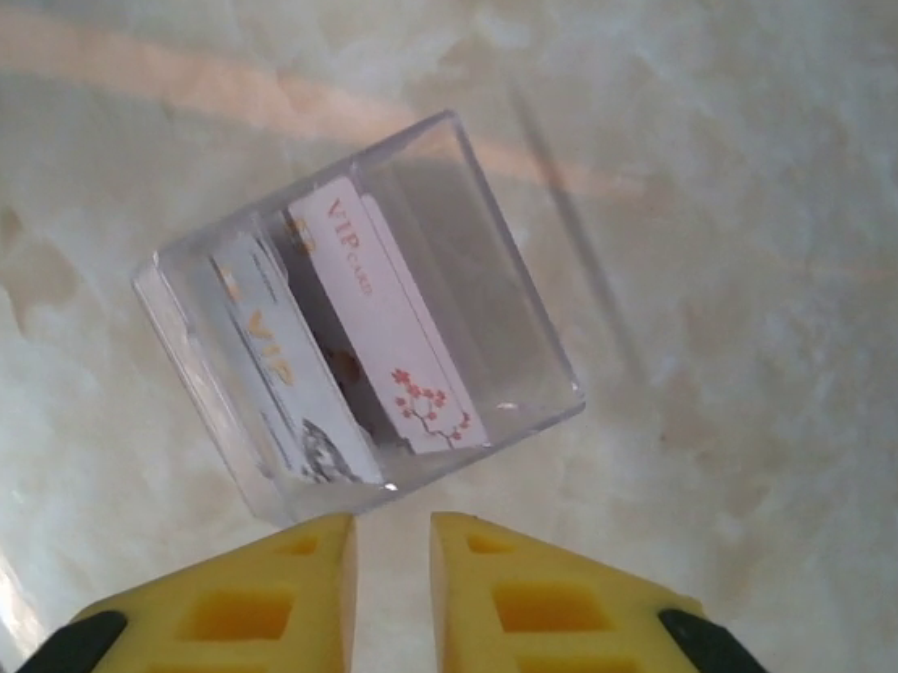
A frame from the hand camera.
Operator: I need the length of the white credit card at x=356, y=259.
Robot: 9.3 cm
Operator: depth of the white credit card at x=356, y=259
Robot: 19.9 cm
